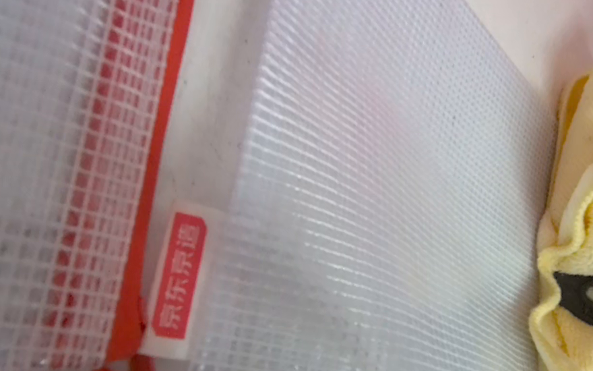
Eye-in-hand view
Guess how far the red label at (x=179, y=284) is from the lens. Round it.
10 centimeters

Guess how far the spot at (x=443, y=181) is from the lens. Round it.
16 centimeters

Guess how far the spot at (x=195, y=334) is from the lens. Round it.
10 centimeters

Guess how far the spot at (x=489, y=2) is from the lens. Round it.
19 centimeters

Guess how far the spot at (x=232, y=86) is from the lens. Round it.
11 centimeters

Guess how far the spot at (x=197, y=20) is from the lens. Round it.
11 centimeters

